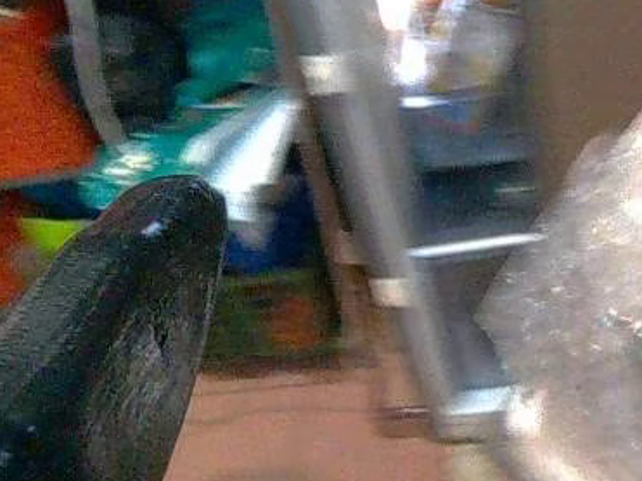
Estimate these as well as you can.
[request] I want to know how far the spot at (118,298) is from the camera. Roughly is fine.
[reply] About 70 mm
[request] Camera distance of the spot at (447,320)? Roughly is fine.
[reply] About 782 mm
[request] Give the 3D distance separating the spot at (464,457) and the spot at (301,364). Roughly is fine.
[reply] About 320 mm
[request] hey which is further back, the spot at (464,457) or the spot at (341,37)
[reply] The spot at (464,457)
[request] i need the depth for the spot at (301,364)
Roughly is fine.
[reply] About 1108 mm
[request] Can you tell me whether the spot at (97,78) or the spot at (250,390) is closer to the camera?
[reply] The spot at (97,78)
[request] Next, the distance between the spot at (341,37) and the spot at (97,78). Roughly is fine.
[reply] About 368 mm
